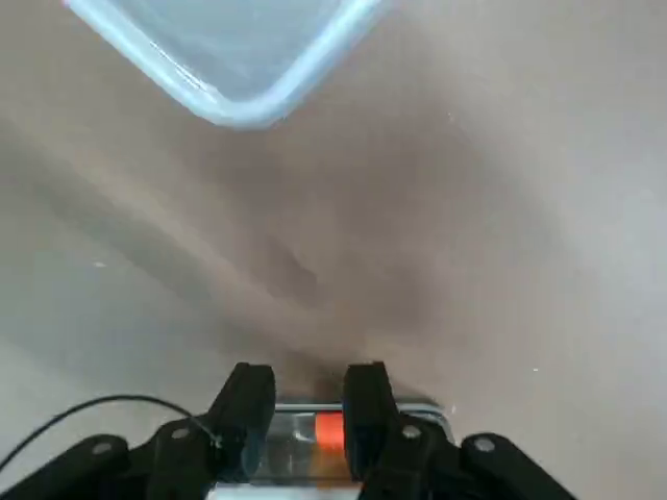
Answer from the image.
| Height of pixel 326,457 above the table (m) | 0.04 |
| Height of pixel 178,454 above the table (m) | 0.10 |
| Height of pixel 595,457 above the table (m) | 0.00 |
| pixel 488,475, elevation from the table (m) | 0.11 |
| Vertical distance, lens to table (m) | 0.16 |
